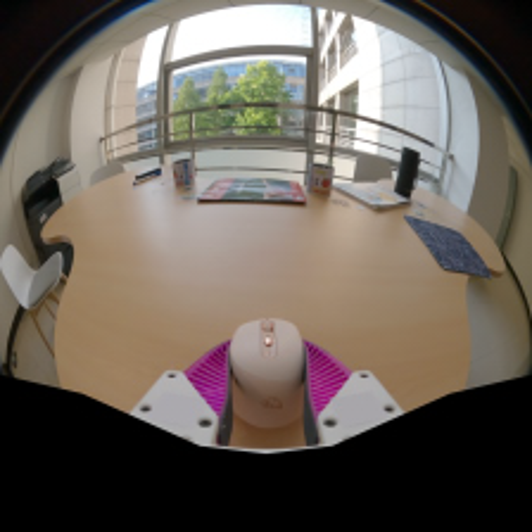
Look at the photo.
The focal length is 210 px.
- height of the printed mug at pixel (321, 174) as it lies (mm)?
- 84 mm.
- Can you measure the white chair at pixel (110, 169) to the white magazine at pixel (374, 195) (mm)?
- 1848 mm.
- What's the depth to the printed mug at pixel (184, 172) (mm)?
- 590 mm.
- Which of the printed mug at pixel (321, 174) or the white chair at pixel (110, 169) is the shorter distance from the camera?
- The printed mug.
